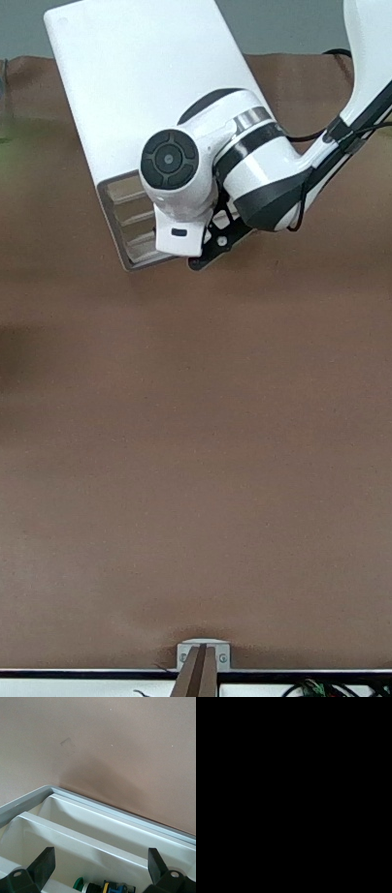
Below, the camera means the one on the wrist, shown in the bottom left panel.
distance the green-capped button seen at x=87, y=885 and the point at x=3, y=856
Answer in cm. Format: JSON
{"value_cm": 10.8}
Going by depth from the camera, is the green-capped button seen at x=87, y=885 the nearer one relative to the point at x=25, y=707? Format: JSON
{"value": true}
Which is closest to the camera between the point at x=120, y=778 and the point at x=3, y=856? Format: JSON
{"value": "point at x=3, y=856"}
